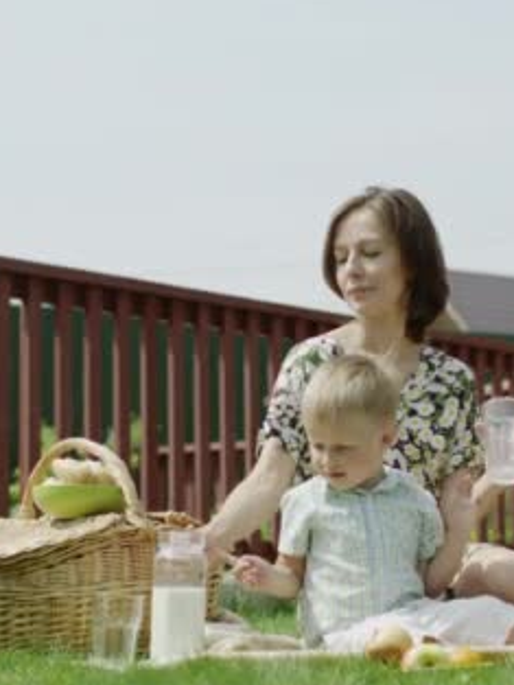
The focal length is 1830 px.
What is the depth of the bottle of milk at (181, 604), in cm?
414.1
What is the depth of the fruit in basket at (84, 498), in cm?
463.7
